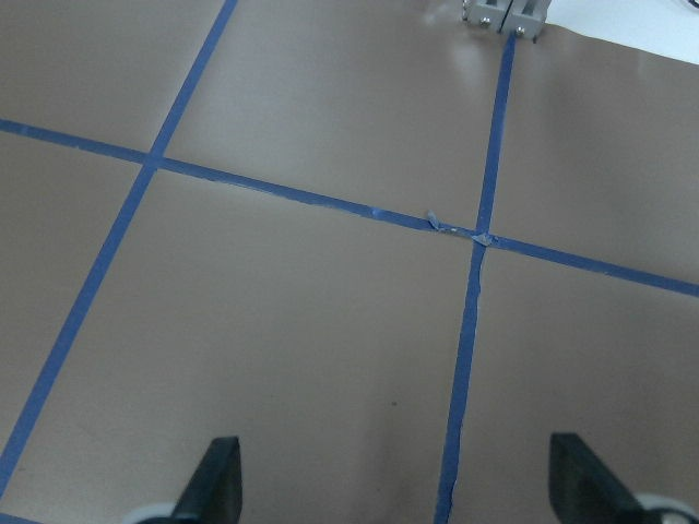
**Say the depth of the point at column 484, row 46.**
roughly 44.9 centimetres

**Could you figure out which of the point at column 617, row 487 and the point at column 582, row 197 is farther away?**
the point at column 582, row 197

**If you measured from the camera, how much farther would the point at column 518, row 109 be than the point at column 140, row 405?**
roughly 12.3 centimetres

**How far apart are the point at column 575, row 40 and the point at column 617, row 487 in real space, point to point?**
roughly 45.6 centimetres

